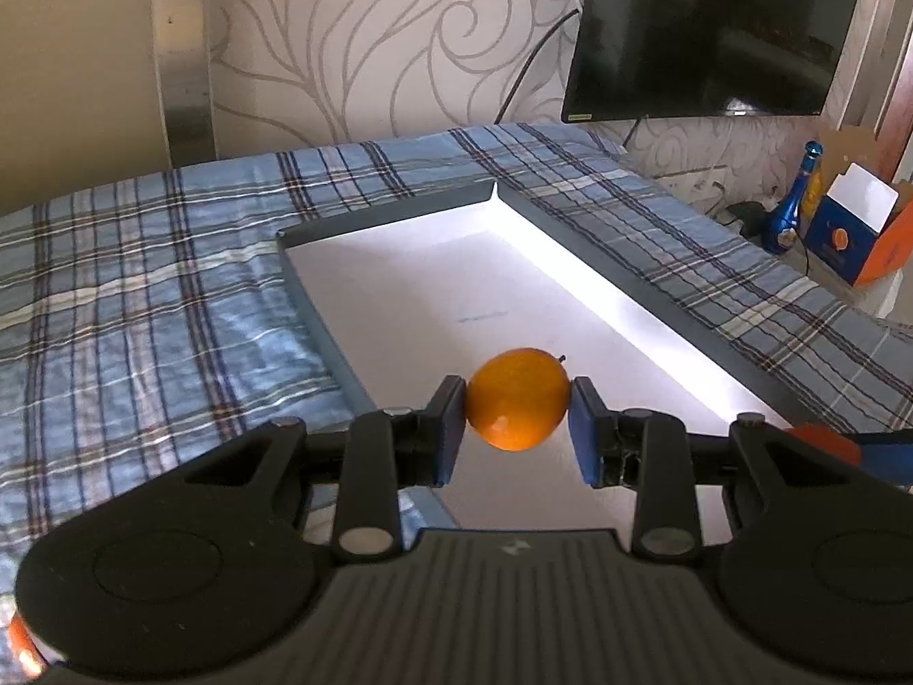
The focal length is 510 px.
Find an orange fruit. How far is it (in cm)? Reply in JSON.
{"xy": [517, 397], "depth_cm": 14.0}
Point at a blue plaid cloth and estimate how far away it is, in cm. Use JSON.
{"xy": [137, 329], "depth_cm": 25.9}
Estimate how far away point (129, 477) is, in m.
0.184
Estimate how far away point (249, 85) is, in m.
0.502
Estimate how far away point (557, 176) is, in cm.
50.9
